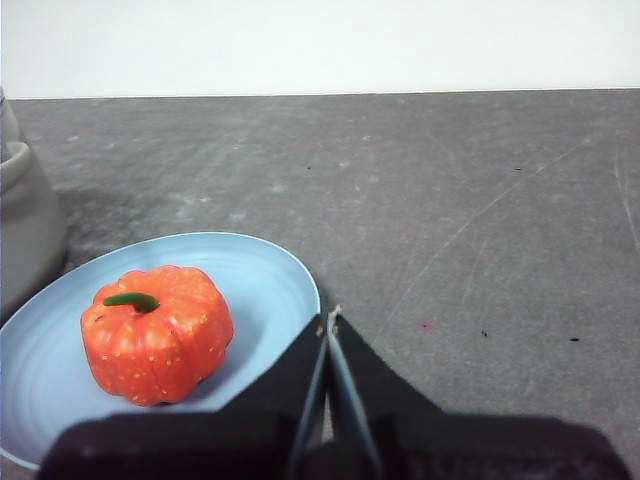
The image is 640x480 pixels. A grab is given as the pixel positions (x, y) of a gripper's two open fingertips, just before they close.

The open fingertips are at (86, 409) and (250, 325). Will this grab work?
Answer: No

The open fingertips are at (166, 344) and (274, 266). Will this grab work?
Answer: No

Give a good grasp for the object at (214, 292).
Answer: [[74, 360], [234, 296]]

